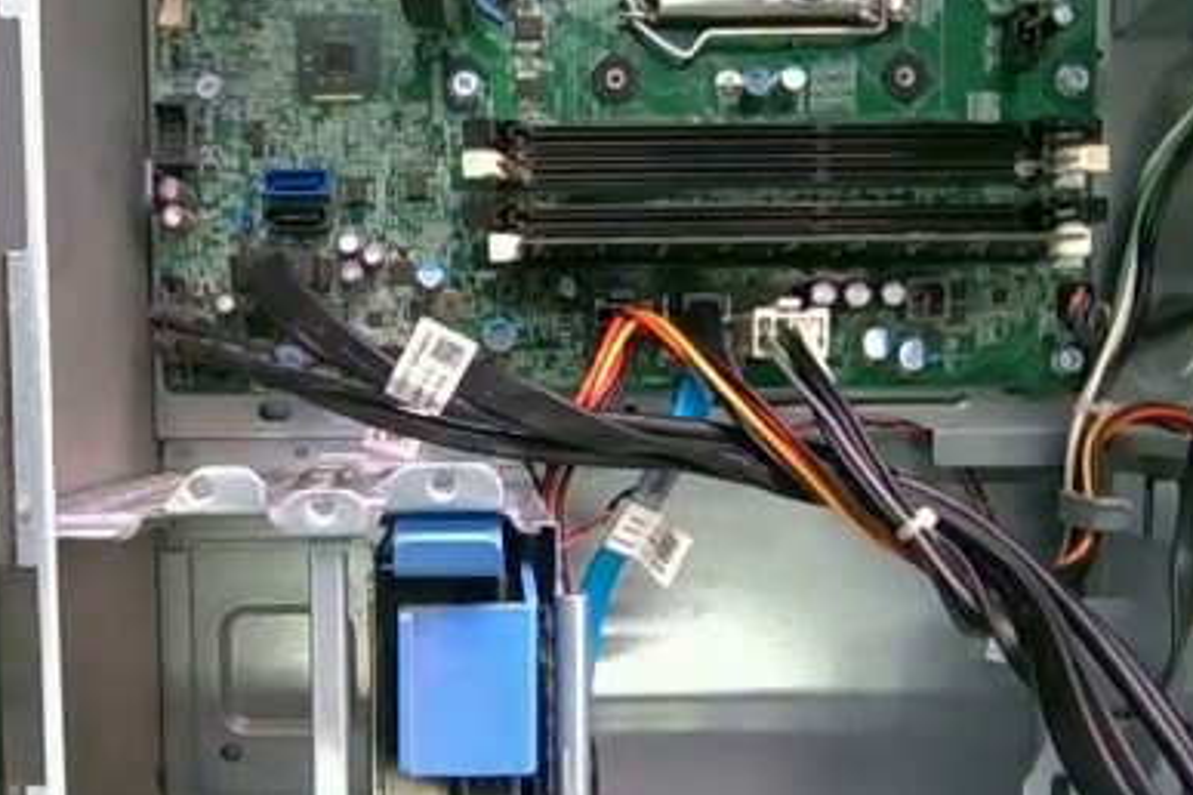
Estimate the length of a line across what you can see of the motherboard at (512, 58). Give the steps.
Actual size ≈ 24.5 cm
Opposite edges: (155, 58), (1095, 58)
Apparent size = 1095 - 155 = 940 px
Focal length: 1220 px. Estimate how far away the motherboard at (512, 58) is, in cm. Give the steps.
Distance from the camera = focal length * actual size / apparent size = 1220 * 24.5 / 940 = 31.8 cm
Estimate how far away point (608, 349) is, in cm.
28.8
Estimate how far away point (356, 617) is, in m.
0.191
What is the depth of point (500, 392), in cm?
25.6
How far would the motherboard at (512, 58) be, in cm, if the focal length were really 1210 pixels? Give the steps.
Distance from the camera = focal length * actual size / apparent size = 1210 * 24.5 / 940 = 31.5 cm
